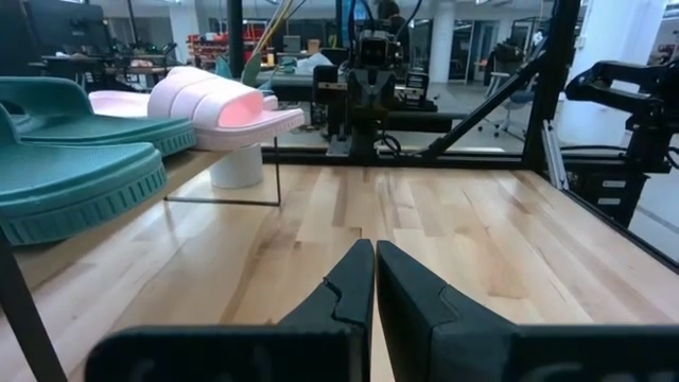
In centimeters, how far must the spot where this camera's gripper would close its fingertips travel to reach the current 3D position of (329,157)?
60.7

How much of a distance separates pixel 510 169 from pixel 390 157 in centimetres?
24.5

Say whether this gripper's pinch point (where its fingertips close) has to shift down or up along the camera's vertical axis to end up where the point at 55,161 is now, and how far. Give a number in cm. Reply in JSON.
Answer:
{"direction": "up", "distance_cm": 3.7}

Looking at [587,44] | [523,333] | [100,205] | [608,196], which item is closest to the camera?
[523,333]

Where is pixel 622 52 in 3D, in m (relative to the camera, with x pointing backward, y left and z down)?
(-2.915, -2.399, -1.216)

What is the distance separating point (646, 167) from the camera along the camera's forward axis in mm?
685

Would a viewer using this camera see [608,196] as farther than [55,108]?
Yes

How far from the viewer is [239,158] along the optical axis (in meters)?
0.579

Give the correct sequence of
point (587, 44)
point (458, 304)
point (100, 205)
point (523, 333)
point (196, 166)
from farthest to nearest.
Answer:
point (587, 44), point (196, 166), point (100, 205), point (458, 304), point (523, 333)

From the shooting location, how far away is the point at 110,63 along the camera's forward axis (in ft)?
11.571

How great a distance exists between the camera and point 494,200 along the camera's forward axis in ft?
1.848

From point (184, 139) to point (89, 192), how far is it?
5.88 inches

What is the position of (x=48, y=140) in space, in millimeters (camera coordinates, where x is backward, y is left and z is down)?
(-254, 220, -40)

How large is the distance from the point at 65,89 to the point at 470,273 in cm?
45.0

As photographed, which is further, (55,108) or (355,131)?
(355,131)

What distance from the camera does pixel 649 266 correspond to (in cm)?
40.6

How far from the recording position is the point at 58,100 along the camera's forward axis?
31.3 cm

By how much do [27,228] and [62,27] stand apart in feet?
15.063

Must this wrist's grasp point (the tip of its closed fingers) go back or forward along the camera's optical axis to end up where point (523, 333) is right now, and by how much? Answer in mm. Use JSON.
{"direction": "back", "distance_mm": 75}

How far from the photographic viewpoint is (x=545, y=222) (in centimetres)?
50.3

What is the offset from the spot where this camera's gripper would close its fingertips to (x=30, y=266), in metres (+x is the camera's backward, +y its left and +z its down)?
(-0.044, 0.151, 0.014)

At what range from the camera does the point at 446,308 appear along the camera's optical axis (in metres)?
0.064

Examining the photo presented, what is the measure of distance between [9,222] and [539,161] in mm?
783

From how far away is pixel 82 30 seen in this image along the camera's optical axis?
11.508 ft

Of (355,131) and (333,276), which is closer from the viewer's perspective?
(333,276)

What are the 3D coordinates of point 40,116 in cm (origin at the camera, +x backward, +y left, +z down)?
(-31.0, 27.5, -7.1)

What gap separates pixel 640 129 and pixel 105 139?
0.883 metres
